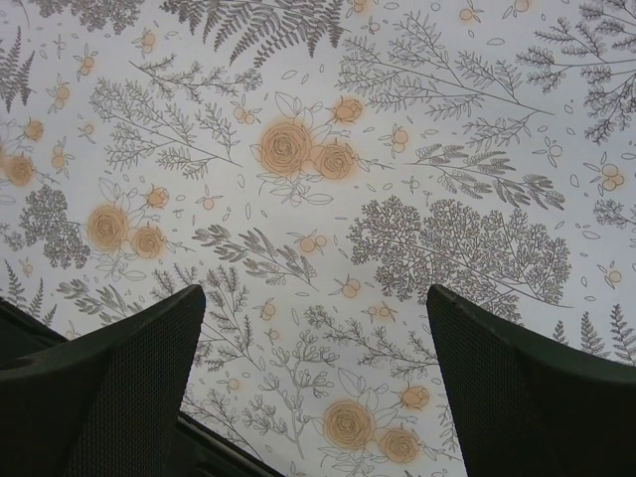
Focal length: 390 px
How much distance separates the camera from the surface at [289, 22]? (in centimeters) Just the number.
30.3
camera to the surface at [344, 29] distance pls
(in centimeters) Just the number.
29.5
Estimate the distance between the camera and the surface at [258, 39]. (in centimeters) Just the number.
30.8
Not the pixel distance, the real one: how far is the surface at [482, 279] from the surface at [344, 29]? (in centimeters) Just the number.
21.4
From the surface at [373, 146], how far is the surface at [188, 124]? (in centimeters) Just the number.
15.3
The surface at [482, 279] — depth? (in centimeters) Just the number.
27.9
